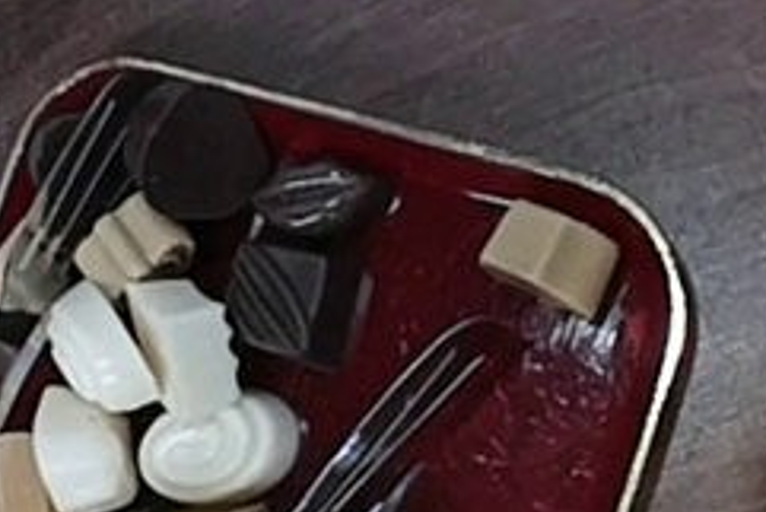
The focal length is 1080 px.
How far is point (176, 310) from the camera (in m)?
0.226
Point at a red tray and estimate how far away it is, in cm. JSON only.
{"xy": [522, 507], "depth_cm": 22.1}
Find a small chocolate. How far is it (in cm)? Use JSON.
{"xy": [198, 157], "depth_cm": 24.1}
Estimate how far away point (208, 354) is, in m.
0.226
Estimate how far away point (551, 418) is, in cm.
22.4
